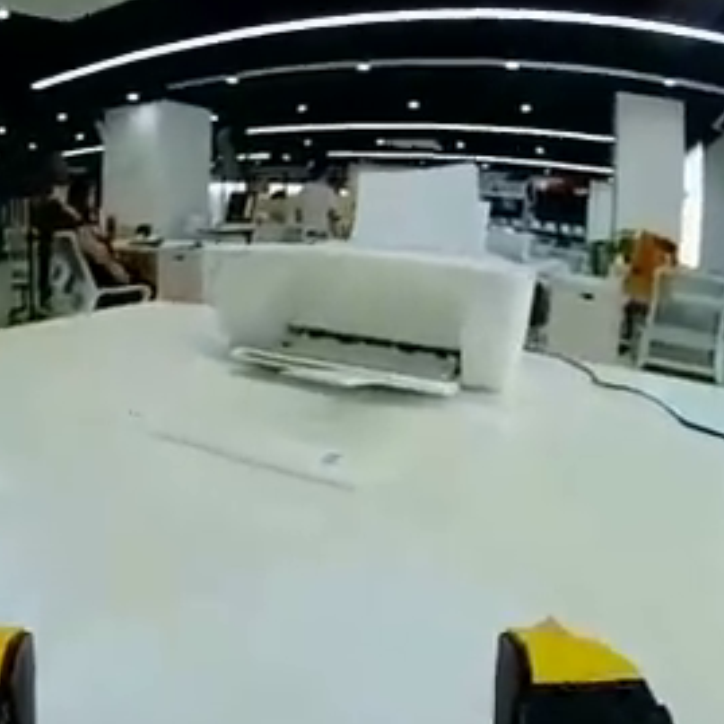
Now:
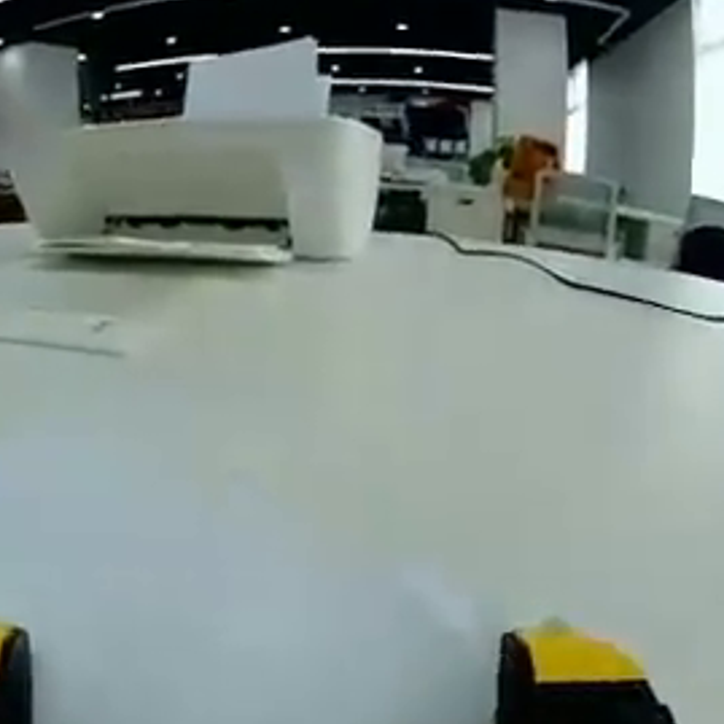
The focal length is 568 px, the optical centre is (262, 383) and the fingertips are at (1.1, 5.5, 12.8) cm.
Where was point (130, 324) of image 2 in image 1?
[346, 454]
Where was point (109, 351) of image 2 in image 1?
[339, 483]
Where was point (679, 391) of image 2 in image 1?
out of view
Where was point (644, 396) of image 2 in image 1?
out of view
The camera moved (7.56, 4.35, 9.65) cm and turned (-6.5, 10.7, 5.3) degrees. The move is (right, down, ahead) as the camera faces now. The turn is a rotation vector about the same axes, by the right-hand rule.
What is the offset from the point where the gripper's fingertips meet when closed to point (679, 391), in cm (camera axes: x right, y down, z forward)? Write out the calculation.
Same point in image 1: out of view, so can't triangulate
Depth by eye ≈ 25.2 cm
Right of the camera ≈ 23.1 cm
Down from the camera ≈ 0.5 cm
Offset = (right, down, depth) - fingertips = (23.1, 0.5, 25.2) - (1.1, 5.5, 12.8) = (22.0, -5.0, 12.4) cm
Between the fingers? no
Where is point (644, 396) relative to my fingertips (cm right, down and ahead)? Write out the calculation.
Same point in image 1: out of view, so can't triangulate
Depth by eye ≈ 24.8 cm
Right of the camera ≈ 20.0 cm
Down from the camera ≈ 0.7 cm
Offset = (right, down, depth) - fingertips = (20.0, 0.7, 24.8) - (1.1, 5.5, 12.8) = (18.9, -4.8, 12.0) cm
Between the fingers? no
